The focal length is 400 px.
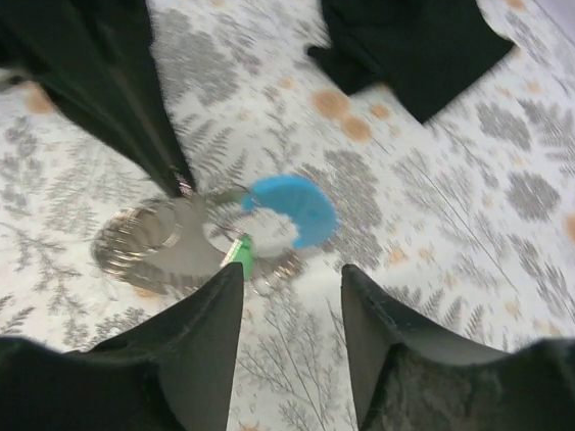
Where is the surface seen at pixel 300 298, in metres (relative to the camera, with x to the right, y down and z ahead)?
(0.011, 0.068, 0.326)

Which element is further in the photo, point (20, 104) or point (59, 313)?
point (20, 104)

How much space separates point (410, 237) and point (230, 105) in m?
0.219

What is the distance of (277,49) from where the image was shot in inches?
17.73

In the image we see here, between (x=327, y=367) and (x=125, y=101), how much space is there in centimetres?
23.8

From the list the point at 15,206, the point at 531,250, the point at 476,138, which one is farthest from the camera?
the point at 476,138

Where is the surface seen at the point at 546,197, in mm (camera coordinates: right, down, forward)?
(266, -18, 402)

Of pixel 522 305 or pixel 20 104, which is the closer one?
pixel 522 305

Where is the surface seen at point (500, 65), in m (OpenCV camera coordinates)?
(0.261, -0.183, 0.485)

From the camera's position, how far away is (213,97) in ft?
1.344

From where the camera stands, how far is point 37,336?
0.290 meters

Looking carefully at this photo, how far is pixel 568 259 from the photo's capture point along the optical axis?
371 millimetres

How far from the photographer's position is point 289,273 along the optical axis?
0.335 metres

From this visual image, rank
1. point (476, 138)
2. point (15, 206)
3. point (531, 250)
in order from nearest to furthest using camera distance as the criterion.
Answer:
point (15, 206)
point (531, 250)
point (476, 138)

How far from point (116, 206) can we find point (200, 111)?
4.95 inches

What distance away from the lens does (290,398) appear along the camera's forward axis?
0.291 m

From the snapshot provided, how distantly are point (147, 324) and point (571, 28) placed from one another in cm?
66.9

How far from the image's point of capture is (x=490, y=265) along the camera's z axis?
0.360 metres

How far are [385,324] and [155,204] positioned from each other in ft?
0.397

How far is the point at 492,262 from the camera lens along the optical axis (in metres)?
0.361

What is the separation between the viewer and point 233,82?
0.422 metres

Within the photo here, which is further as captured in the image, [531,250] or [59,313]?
[531,250]

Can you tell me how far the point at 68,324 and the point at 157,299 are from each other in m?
0.065
